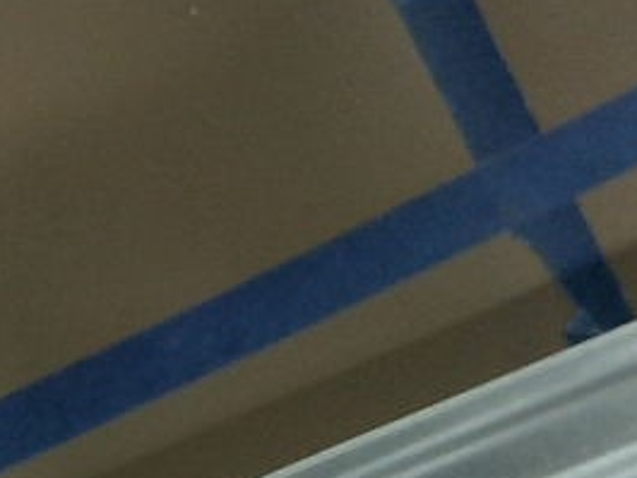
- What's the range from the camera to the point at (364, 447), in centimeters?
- 14.8 cm.
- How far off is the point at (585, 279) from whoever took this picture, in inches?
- 6.4 in.
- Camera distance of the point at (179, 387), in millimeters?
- 160 mm.
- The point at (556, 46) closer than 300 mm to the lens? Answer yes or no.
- Yes.
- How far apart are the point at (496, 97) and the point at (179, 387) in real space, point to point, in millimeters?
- 61 mm.
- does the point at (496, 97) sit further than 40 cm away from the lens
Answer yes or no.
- No.
